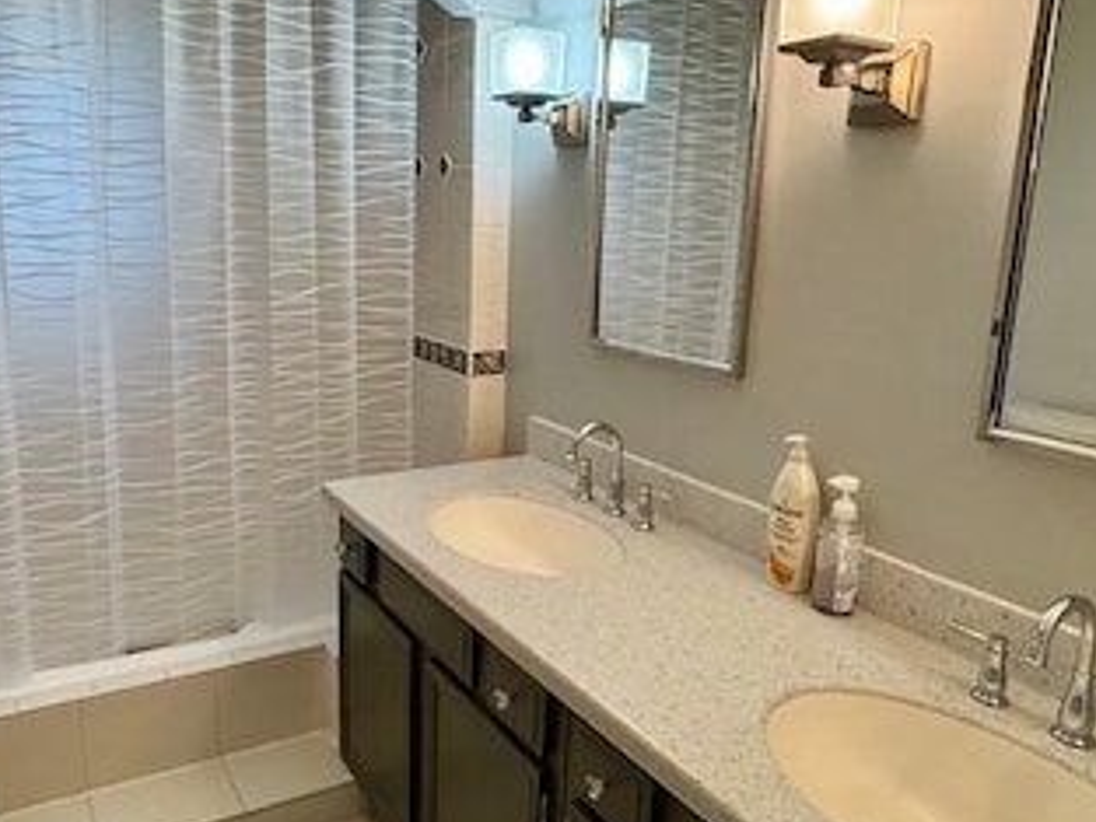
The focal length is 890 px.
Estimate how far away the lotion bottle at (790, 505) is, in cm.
140.4
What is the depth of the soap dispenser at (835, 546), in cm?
133.2
